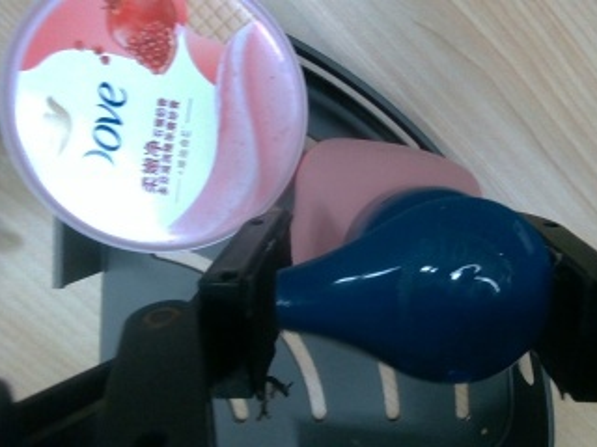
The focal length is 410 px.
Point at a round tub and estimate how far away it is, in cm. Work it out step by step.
Pixel: (153, 121)
Edges: (0, 126), (305, 126)
Apparent span = 305 − 0 = 305 px
Actual span ≈ 9.5 cm
Distance = focal length × actual span ÷ apparent span = 410 × 9.5 ÷ 305 = 12.8 cm
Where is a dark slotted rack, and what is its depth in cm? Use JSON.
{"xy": [485, 408], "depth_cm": 23.0}
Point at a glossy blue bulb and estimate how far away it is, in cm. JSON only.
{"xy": [424, 298], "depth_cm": 7.6}
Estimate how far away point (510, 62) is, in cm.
22.1
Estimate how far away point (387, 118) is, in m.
0.201
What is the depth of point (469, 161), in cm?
22.1
